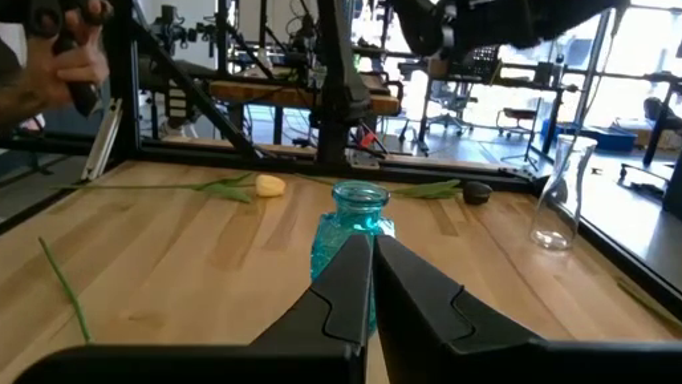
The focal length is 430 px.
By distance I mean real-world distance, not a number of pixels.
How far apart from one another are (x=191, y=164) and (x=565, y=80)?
403.2 cm

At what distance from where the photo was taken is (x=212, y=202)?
616mm

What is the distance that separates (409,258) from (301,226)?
1.582 feet

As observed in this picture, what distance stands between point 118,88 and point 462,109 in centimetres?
408.9

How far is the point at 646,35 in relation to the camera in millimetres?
3971

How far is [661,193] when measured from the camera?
342.0 cm

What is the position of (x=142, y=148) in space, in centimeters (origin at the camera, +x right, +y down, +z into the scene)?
(-35.1, -7.8, 75.5)

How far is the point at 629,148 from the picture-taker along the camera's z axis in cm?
411.4

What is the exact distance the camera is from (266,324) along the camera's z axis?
375 mm

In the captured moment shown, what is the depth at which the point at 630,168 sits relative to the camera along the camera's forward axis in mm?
3788

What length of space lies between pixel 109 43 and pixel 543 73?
3876 mm

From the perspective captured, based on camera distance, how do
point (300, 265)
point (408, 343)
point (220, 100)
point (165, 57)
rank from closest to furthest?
point (408, 343) < point (300, 265) < point (165, 57) < point (220, 100)

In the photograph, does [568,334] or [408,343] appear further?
[568,334]

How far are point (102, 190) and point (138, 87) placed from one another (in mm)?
203

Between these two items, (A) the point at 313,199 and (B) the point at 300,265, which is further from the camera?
(A) the point at 313,199

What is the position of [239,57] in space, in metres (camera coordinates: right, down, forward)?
(-0.476, -0.629, 1.999)

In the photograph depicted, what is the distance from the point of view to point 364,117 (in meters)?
0.745

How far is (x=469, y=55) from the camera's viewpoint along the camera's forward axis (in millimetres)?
631

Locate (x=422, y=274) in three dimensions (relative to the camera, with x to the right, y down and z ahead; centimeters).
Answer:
(1.5, 1.6, 8.2)

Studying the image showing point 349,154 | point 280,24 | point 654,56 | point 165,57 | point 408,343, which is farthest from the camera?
point 654,56

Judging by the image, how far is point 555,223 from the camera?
23.75 inches

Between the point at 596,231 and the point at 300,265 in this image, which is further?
the point at 596,231

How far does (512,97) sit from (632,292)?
14.082ft
